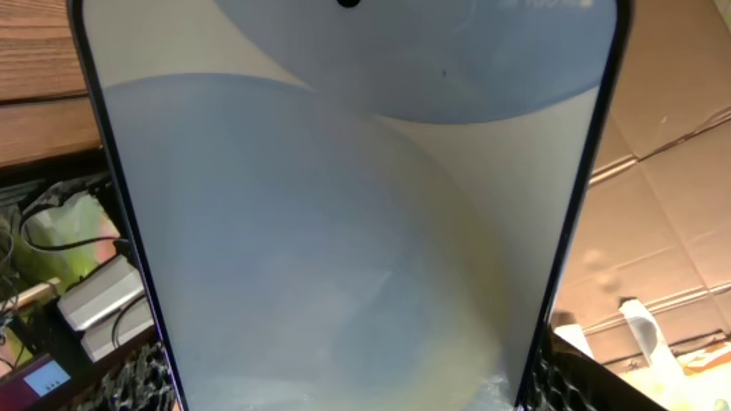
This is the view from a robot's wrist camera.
how far is it the point at (x=18, y=189) to the point at (x=200, y=30)
Measure in centimeters.
47 centimetres
Work out how far the point at (x=272, y=281) is from the point at (x=706, y=376). Measure in centimeters.
117 centimetres
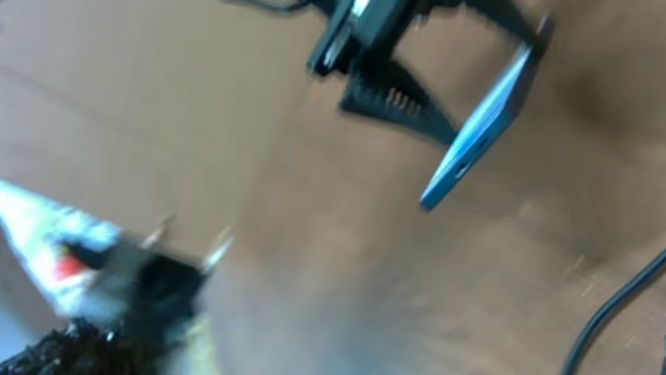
how far is it the point at (x=533, y=9) to the point at (x=249, y=196)
Measure in centimeters.
61 centimetres
Work out how far the point at (x=333, y=348) is from the point at (x=569, y=232). Measure in centimeters.
27 centimetres
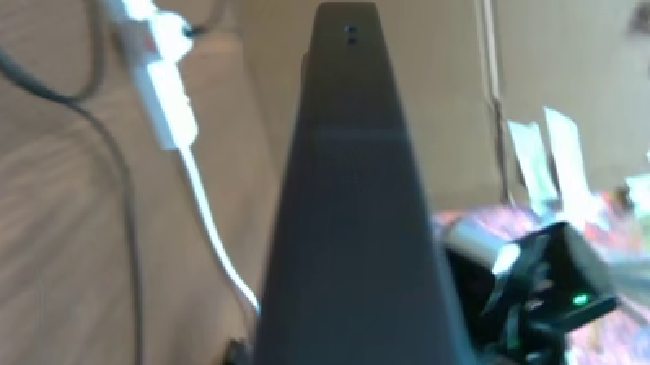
how far is it the point at (x=279, y=54) to the point at (x=399, y=170)
Measure in centimeters.
94 centimetres
Work out how far the point at (x=170, y=77) is from the point at (x=582, y=214). Measure in centimeters.
83 centimetres
